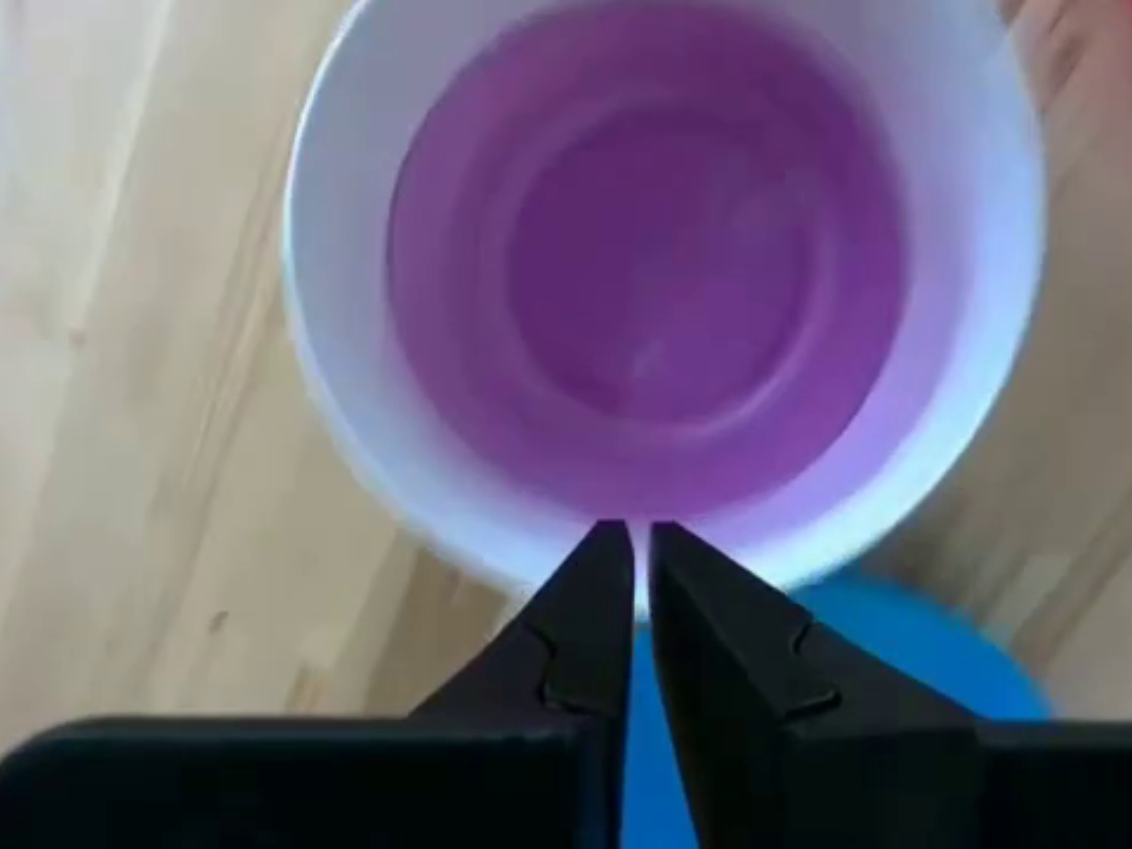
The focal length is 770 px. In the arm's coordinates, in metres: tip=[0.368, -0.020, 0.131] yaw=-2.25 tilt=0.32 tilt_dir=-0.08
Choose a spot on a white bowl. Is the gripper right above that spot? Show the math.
White bowl: pixel (666, 281)
Going straight down, the gripper lands at: (672, 471)
Error right in the picture ~ -0.003 m
Error up in the picture ~ 0.053 m
Picture right, in the arm's axes = (cos(yaw), sin(yaw)) = (cos(-2.25), sin(-2.25)) = (-0.628, -0.778)
Picture up, in the arm's axes = (-sin(yaw), cos(yaw)) = (0.778, -0.628)
Move = error right * picture right + error up * picture up = -0.003 * (-0.628, -0.778) + 0.053 * (0.778, -0.628) = (0.043, -0.031) m
Goal = tip + move = (0.368, -0.020) + (0.043, -0.031) = (0.411, -0.051) m
Length of the move = sqrt(0.043**2 + (-0.031)**2) = 0.053 m
Lined up (within 0.02 m)? 0.053 >= 0.02, so no
